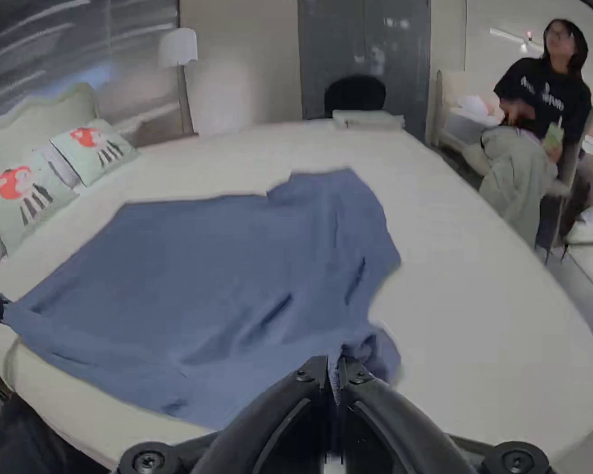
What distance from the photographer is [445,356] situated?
0.197 meters

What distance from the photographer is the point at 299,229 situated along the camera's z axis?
402 millimetres

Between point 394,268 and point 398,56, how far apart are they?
9.557 ft

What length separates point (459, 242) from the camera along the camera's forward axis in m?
0.333

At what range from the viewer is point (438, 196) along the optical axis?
1.516 ft

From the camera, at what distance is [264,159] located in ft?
2.491

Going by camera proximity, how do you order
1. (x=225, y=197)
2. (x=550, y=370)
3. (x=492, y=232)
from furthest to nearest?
(x=225, y=197) → (x=492, y=232) → (x=550, y=370)

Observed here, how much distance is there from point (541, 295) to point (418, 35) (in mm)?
3055

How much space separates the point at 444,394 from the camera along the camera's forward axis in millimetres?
170

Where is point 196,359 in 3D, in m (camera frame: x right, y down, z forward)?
(-0.109, 0.124, 0.237)

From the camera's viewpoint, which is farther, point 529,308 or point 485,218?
point 485,218

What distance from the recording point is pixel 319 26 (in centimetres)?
213.0

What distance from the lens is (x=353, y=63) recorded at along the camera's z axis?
7.590 ft

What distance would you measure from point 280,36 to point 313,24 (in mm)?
372

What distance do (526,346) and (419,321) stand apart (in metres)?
0.130

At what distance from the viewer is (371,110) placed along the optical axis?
1.704m

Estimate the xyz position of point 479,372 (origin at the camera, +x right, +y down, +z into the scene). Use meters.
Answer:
(0.167, 0.128, 0.174)

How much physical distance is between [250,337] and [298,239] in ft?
0.561

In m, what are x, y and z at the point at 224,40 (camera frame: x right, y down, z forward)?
(-0.889, -2.161, 2.270)

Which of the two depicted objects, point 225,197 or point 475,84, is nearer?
point 225,197

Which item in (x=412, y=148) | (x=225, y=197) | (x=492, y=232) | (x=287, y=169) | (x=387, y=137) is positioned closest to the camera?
(x=492, y=232)

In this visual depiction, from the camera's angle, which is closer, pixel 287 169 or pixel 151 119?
pixel 287 169

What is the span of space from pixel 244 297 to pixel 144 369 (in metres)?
0.147
